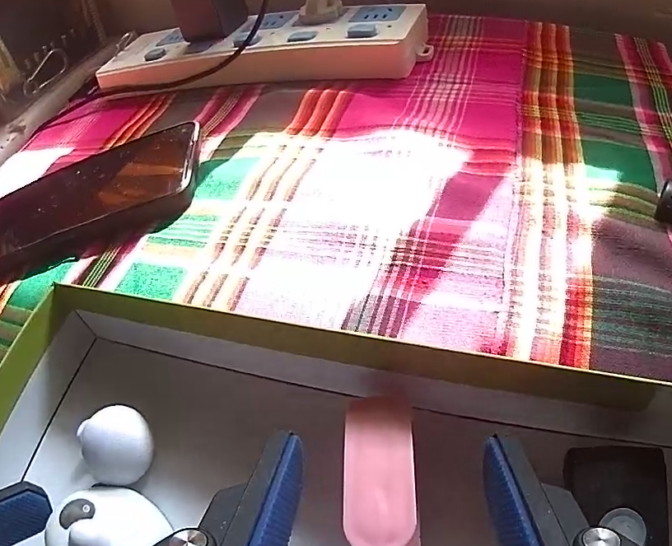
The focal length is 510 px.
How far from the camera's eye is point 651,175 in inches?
8.08

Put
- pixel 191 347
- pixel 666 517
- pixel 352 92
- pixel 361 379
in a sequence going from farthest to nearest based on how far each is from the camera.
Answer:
pixel 352 92, pixel 191 347, pixel 361 379, pixel 666 517

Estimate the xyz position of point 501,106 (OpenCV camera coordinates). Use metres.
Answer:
(0.089, -0.093, 0.259)

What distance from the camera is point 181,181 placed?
0.24m

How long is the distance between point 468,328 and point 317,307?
0.06m

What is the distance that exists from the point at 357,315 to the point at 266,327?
0.05 m

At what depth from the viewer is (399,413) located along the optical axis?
129 millimetres

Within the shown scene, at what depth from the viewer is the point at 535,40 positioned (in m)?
0.31

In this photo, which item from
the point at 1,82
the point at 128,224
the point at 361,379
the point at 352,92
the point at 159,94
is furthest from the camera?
the point at 1,82

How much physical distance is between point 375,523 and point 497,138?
0.20 metres

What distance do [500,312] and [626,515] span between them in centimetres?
8.6

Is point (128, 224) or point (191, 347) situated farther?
point (128, 224)

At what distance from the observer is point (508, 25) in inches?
13.17

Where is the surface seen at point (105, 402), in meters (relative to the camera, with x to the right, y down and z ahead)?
(-0.089, 0.047, 0.174)

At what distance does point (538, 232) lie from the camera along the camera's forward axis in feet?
0.62

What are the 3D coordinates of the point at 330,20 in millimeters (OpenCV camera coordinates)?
(-7, -172, 316)

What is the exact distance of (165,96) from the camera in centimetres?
35.1

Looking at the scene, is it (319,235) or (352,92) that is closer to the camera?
(319,235)

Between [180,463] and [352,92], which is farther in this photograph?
[352,92]

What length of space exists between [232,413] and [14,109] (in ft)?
1.49

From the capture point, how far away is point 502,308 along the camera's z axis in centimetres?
17.0

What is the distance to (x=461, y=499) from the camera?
0.13 m

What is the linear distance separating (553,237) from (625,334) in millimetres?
51
